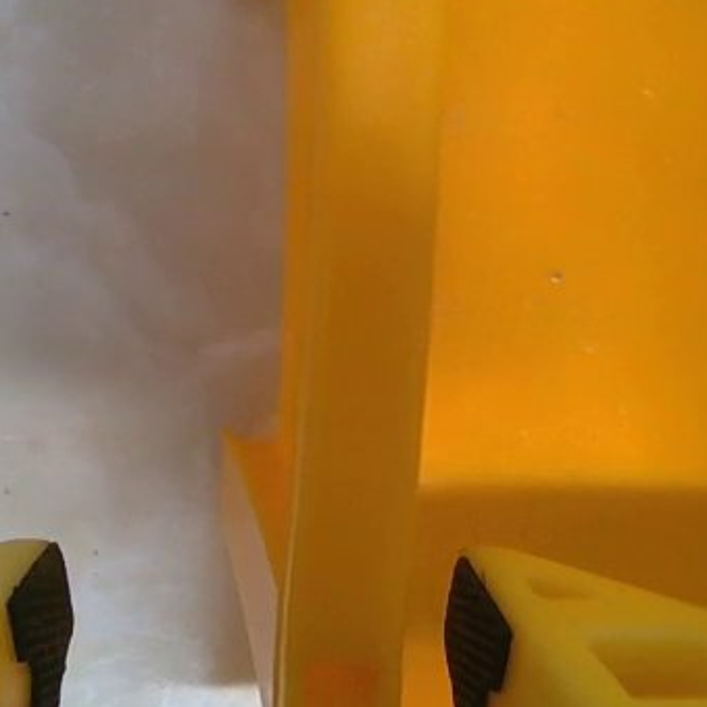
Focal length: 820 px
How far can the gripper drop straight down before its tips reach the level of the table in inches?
2.0in.

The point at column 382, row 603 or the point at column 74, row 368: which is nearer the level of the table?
The point at column 74, row 368.

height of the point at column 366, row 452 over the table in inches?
2.8in.

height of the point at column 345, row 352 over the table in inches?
2.8in.

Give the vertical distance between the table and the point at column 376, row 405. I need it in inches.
2.8in.

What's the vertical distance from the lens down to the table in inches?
5.6in.

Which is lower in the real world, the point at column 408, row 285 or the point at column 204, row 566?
The point at column 204, row 566.

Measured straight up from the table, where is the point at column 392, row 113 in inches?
2.9in.

